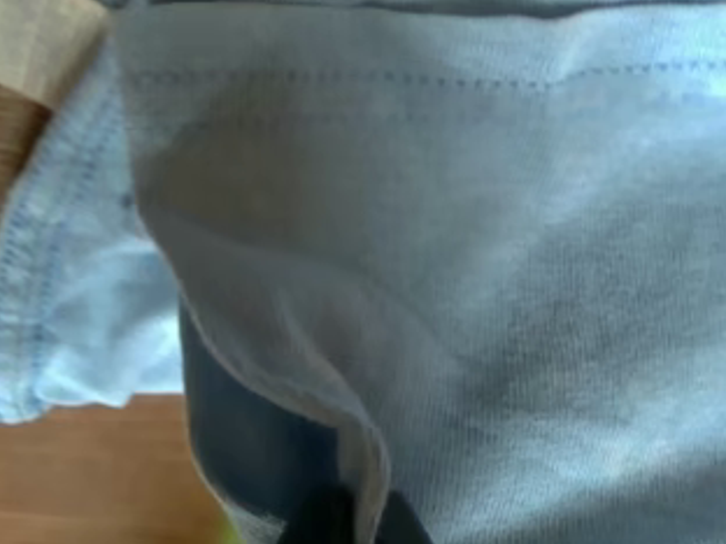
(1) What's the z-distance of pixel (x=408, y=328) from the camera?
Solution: 14.9 cm
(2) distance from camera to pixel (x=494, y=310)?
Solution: 15.2 cm
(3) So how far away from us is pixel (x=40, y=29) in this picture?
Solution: 13.0 cm
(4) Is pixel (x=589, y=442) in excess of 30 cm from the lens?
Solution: Nope
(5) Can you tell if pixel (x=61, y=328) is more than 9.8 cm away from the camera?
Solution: Yep
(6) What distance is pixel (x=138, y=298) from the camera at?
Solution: 15.8 cm
